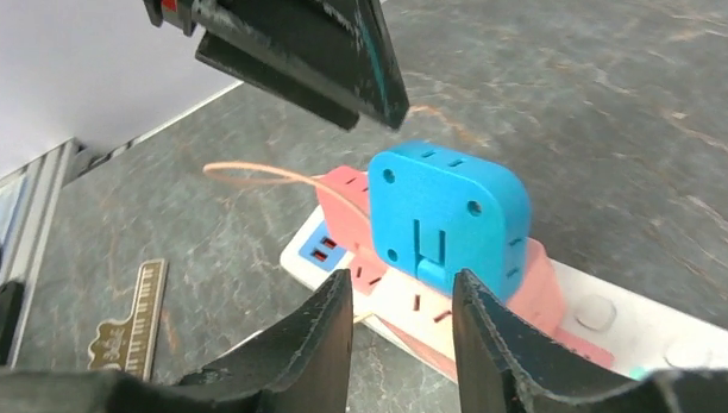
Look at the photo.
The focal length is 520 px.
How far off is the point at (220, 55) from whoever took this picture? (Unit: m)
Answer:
Around 0.232 m.
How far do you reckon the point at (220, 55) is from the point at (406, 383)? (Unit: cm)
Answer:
Around 19.7 cm.
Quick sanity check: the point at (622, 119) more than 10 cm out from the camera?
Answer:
Yes.
